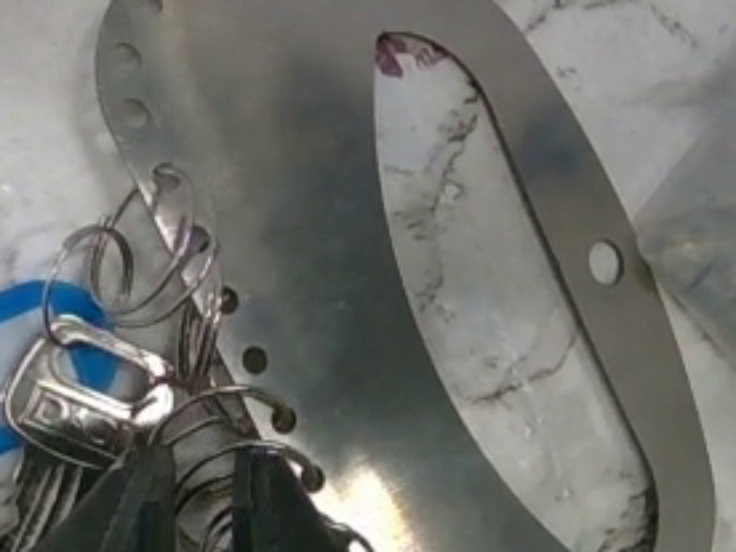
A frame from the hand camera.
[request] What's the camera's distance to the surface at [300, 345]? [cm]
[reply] 16.8 cm
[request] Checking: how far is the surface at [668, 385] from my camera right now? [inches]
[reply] 7.8 in
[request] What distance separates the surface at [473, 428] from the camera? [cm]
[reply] 18.2 cm
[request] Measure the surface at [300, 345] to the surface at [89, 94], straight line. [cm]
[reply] 5.1 cm
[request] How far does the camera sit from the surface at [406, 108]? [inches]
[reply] 7.1 in
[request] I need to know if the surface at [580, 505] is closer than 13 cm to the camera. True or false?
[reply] False
